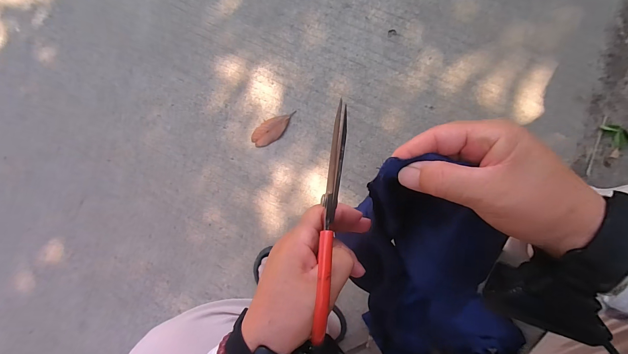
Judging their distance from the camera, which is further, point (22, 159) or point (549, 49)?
point (22, 159)

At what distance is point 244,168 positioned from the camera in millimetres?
784

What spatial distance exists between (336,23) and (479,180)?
0.717 m

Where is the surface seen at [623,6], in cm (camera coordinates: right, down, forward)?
(73.5, -40.4, 69.3)

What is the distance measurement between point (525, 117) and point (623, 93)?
21.3 cm

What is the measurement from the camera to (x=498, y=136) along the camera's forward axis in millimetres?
188

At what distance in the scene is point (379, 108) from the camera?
746 millimetres

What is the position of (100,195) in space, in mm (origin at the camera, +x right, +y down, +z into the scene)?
(-618, 54, 846)

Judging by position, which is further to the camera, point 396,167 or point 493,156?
point 396,167

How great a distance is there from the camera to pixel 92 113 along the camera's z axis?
871mm

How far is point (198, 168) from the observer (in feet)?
2.644

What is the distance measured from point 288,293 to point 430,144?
0.149 meters

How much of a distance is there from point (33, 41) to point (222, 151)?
0.733m

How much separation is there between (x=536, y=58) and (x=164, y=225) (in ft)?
3.433

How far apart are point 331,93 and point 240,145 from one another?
0.924 feet

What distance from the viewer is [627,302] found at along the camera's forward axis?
0.580ft

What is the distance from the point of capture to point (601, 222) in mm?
174

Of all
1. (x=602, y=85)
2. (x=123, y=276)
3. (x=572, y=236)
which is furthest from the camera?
(x=123, y=276)

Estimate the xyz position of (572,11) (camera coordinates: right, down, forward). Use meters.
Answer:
(0.618, -0.395, 0.696)

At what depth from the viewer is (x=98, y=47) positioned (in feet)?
2.892

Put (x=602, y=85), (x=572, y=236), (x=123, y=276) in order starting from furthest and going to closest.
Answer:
(x=123, y=276) → (x=602, y=85) → (x=572, y=236)

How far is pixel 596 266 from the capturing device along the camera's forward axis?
0.181m

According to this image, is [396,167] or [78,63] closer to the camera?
[396,167]
